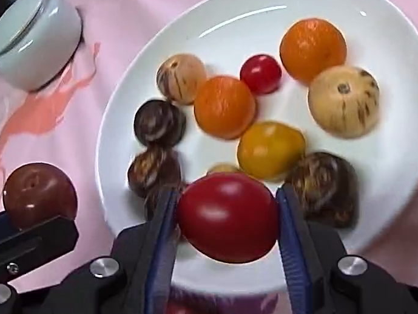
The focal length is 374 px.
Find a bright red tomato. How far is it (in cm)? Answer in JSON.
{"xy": [229, 217], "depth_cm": 10.5}
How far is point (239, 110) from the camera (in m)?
0.255
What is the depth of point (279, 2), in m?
0.315
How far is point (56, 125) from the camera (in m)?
0.384
